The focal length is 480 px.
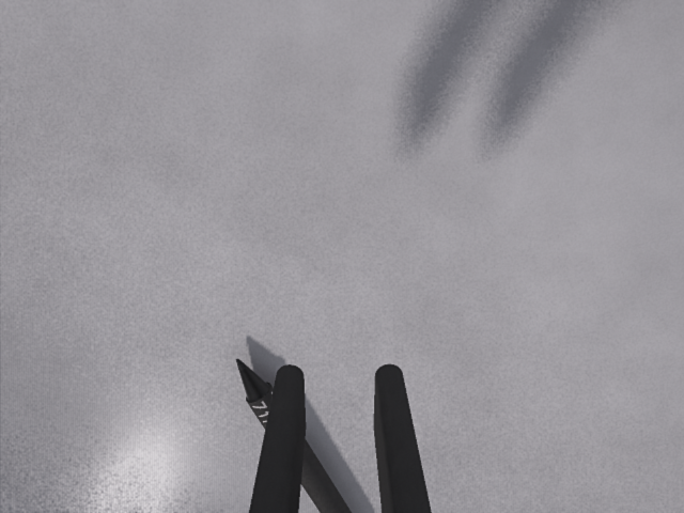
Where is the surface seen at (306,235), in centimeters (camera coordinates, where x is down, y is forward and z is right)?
(-0.7, 16.9, -1.2)

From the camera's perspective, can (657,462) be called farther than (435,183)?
Yes

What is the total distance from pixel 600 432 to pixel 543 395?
0.032m

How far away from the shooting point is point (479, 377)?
0.191m

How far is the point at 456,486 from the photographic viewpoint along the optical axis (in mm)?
210

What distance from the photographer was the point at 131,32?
0.145 m

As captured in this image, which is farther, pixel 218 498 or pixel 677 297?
pixel 218 498

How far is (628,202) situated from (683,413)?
98 millimetres

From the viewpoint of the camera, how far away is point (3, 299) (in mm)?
174

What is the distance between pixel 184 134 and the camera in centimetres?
15.6

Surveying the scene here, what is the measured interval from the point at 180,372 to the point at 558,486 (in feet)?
0.553

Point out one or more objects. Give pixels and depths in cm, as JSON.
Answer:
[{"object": "pen", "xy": [312, 465], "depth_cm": 19.2}]

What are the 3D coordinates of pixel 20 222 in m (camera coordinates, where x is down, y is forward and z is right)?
(-0.011, 0.164, -0.109)

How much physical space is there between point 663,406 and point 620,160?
10.7cm

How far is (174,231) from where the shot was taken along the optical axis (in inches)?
6.56

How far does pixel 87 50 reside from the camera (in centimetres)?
14.6

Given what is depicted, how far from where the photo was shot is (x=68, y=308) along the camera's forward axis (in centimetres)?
17.6
